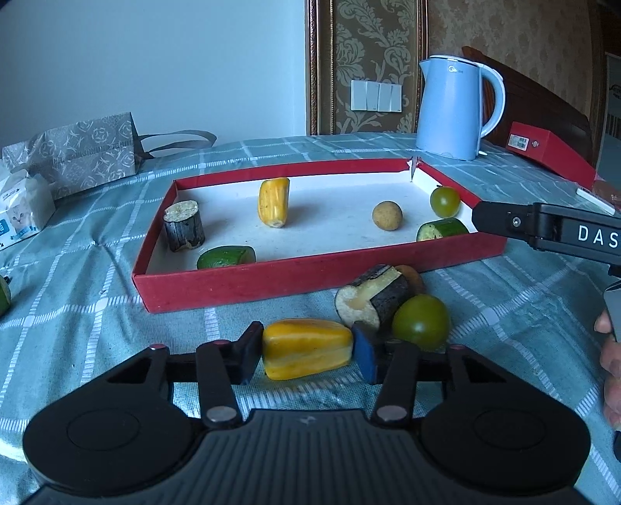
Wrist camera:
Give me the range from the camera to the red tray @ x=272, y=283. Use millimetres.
Its depth is about 185 mm.
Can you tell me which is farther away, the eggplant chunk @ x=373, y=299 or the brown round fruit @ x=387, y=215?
The brown round fruit.
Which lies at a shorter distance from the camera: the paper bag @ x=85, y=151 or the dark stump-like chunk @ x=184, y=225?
The closer one is the dark stump-like chunk.
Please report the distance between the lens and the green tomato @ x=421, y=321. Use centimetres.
Approximately 14.3 cm.
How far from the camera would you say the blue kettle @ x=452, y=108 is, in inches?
Looks like 19.8 in.
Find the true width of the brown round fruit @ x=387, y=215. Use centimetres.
roughly 3.0 cm
